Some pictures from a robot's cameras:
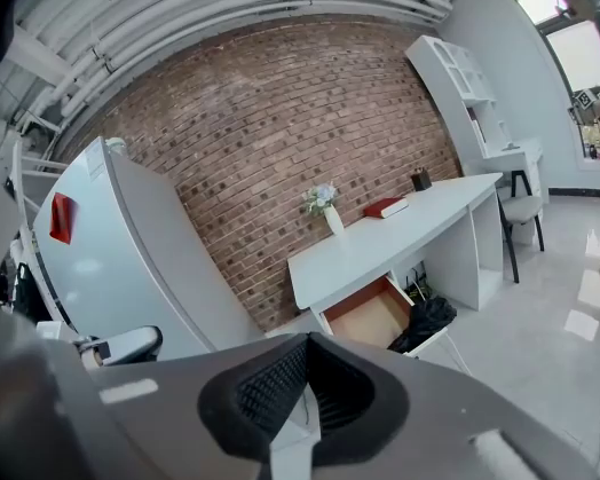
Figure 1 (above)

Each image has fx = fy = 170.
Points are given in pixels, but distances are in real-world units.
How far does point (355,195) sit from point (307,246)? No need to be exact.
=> Approx. 19 inches
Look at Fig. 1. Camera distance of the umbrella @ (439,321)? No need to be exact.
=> Approx. 14 inches
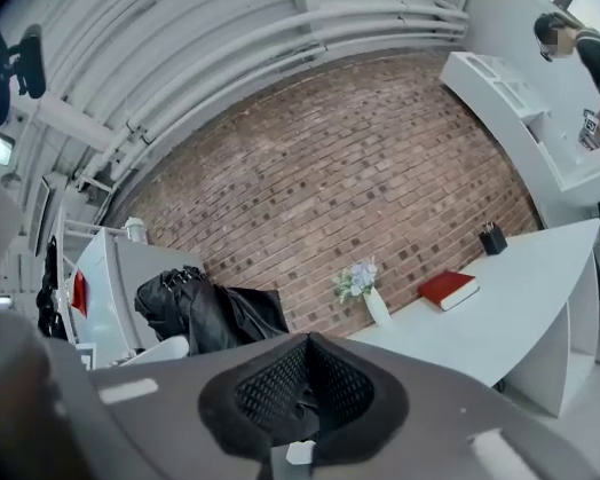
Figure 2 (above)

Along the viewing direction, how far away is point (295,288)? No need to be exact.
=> Approx. 35 inches
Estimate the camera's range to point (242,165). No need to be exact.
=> Approx. 42 inches
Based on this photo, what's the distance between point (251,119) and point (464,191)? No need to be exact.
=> Approx. 59 inches
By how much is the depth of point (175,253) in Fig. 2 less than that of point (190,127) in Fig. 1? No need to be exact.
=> 6 inches
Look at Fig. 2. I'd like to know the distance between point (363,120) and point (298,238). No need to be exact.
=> Approx. 34 inches
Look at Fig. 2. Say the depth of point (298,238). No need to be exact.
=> Approx. 36 inches
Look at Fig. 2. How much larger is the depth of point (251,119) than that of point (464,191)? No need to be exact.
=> Approx. 14 inches
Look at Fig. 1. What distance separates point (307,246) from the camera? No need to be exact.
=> Approx. 44 inches
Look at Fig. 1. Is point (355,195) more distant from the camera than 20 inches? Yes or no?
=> Yes
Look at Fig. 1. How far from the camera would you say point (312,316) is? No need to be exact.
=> Approx. 45 inches
